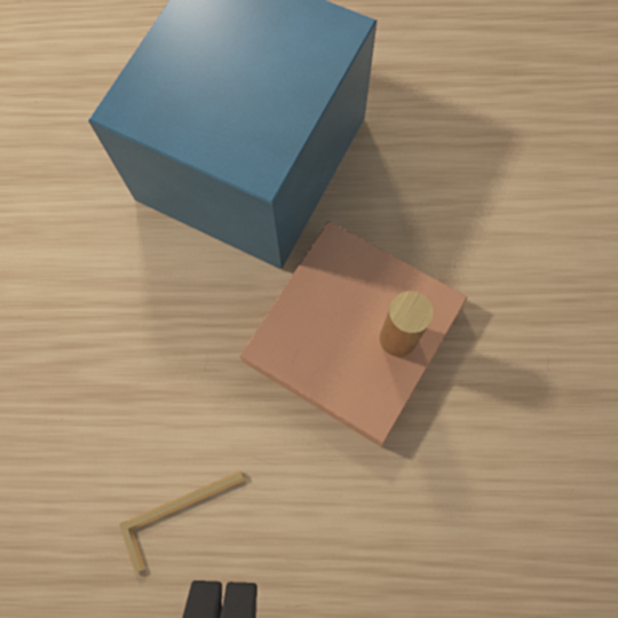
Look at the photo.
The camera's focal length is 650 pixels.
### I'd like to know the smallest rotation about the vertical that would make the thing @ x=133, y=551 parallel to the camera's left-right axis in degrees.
24°.

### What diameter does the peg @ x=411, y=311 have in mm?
17 millimeters.

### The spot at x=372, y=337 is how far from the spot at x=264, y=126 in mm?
106 millimeters.

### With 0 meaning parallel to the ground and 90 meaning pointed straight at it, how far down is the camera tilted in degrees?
73°.

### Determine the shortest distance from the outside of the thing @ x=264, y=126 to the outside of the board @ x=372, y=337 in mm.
9 millimeters.

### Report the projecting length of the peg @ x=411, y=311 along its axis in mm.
43 millimeters.

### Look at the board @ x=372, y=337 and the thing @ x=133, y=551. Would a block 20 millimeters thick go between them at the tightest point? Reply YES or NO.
YES.

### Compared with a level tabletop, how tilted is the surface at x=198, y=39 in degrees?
0°.

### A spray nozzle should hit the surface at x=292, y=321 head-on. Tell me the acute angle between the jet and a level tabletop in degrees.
90°.

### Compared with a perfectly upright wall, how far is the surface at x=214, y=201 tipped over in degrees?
0°.

